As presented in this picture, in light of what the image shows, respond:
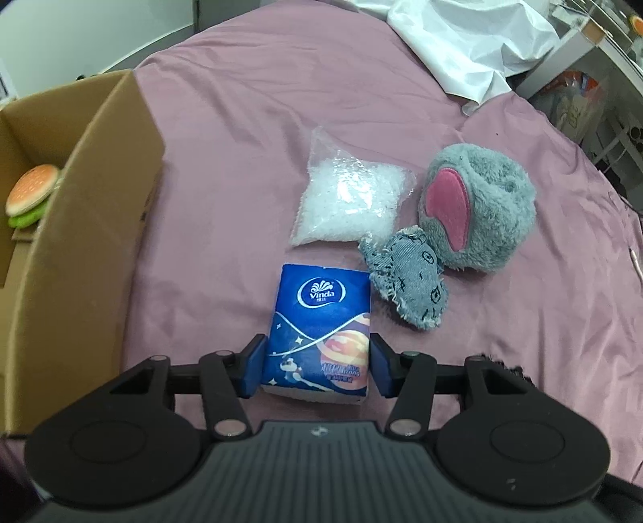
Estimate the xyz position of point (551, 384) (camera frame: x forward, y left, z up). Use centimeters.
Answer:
(16.2, -17.6, -8.7)

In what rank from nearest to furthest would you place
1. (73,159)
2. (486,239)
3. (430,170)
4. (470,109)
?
(73,159) < (486,239) < (430,170) < (470,109)

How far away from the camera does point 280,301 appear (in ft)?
0.48

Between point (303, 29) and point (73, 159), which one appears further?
point (303, 29)

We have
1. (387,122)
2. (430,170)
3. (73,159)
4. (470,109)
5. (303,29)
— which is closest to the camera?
(73,159)

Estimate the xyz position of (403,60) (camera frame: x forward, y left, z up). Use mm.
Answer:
(321, -115, 279)

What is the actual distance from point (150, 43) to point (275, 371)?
1516 millimetres

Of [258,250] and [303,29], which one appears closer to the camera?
[258,250]

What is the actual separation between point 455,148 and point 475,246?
66 millimetres

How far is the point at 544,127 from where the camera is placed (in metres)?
0.32

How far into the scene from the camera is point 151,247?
0.595 feet

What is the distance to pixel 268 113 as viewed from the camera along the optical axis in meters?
0.23

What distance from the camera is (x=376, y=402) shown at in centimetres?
15.8

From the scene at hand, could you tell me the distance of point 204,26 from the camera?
3.370ft

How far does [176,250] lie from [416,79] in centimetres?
33.5

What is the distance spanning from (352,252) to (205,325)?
0.339ft

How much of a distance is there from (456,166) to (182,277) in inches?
7.29

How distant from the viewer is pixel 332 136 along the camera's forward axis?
0.23 meters

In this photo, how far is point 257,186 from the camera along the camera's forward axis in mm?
207

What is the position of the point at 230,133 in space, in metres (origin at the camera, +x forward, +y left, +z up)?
(0.223, 0.072, 0.111)

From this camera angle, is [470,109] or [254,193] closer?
[254,193]

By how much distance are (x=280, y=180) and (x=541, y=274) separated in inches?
9.21

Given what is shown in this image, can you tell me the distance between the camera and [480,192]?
6.06 inches
